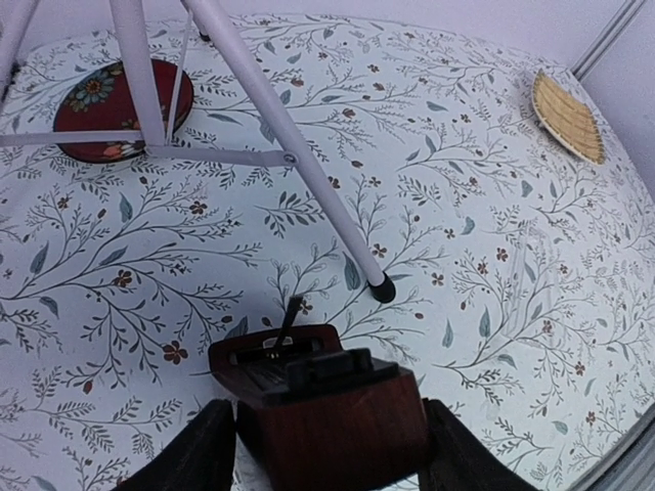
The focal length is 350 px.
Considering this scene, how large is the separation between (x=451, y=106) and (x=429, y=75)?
0.07 metres

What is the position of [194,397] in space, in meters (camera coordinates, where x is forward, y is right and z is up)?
(0.230, -0.096, -0.116)

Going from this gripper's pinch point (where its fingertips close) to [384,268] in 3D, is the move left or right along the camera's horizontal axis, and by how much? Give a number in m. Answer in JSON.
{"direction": "right", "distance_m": 0.053}

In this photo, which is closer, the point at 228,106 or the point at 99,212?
the point at 99,212

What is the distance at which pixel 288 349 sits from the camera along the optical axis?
0.19m

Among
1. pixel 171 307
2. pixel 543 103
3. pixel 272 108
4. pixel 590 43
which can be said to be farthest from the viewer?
pixel 590 43

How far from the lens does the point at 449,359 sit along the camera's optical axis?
284 millimetres

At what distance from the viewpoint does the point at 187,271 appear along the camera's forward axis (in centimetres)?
27.0

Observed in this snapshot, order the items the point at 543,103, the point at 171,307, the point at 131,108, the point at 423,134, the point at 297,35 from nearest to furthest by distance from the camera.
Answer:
the point at 171,307
the point at 131,108
the point at 423,134
the point at 297,35
the point at 543,103

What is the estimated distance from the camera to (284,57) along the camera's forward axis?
1.330 ft

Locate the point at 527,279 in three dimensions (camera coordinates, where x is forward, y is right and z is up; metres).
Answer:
(0.338, 0.223, -0.043)

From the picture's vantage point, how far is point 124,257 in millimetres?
262

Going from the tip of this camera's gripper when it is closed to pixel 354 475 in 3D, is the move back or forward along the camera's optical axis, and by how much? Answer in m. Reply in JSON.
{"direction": "back", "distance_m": 0.028}

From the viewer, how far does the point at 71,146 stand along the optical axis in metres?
0.27

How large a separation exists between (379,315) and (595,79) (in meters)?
0.86

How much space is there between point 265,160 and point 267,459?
0.16 meters

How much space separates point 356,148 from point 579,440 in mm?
413

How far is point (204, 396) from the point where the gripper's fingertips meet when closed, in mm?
177

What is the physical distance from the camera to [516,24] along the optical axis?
0.53 m

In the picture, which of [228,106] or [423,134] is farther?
[423,134]

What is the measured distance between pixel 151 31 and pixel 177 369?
442mm

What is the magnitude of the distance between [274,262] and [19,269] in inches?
9.48

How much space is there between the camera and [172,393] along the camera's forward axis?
22.7 cm

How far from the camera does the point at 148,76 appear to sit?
196 mm

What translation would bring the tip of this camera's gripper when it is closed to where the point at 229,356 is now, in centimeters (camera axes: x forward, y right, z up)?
(9.6, -5.5, -1.5)

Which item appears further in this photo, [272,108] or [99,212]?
[99,212]

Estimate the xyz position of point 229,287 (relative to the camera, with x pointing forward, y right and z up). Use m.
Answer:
(0.272, -0.076, -0.038)
